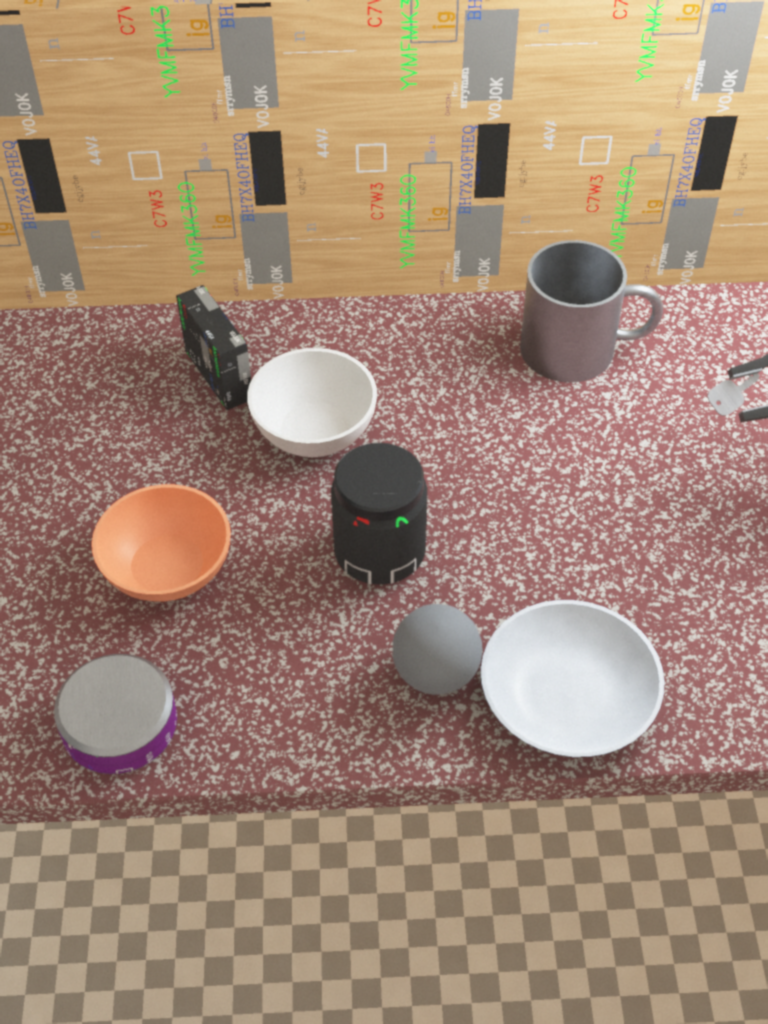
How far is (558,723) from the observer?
1.020 metres

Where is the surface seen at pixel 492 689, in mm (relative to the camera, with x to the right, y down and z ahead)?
(80, 131, 1020)

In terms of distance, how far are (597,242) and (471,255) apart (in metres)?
0.142

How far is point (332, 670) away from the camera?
1054mm

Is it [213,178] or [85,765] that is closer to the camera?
[85,765]

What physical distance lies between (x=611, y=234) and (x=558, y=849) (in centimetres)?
85.1

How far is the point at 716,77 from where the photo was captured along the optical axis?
140.0 centimetres

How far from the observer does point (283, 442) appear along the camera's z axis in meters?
1.143

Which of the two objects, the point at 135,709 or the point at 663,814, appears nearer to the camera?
the point at 135,709

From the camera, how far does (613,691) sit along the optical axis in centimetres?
103.7

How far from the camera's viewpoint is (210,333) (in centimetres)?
118.0

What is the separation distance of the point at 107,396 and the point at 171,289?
0.389 meters

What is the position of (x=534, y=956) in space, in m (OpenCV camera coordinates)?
(0.197, 0.581, 1.814)

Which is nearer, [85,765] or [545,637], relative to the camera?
[85,765]

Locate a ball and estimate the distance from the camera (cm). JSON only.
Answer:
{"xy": [437, 649], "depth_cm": 99.3}

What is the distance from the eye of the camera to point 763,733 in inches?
40.09

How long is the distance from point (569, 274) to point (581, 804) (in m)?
0.946

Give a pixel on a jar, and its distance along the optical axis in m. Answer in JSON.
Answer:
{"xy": [379, 513], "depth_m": 1.030}

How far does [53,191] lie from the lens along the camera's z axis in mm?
1473
